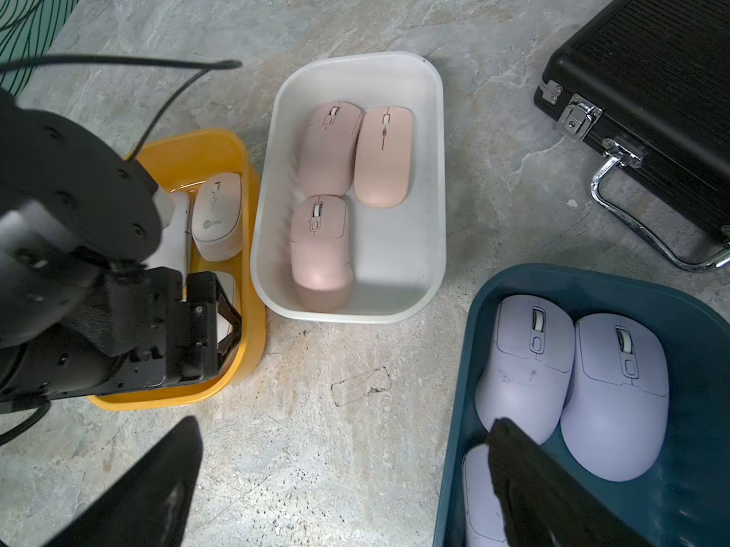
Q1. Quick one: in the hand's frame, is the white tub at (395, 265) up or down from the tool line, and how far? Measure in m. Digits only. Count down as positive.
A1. 0.069

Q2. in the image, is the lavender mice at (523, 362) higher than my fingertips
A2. yes

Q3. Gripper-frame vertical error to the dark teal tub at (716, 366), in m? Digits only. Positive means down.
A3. 0.072

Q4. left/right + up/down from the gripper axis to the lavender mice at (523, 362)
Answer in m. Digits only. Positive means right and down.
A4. [0.137, 0.090]

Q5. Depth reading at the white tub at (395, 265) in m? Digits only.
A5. 0.327

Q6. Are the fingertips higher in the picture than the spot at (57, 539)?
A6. yes

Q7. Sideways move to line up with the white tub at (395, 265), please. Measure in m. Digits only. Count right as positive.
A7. 0.056

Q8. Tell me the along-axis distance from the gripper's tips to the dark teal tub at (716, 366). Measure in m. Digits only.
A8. 0.102

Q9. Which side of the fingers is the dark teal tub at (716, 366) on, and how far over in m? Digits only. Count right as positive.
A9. 0.248

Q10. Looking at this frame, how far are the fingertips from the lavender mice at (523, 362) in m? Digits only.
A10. 0.206

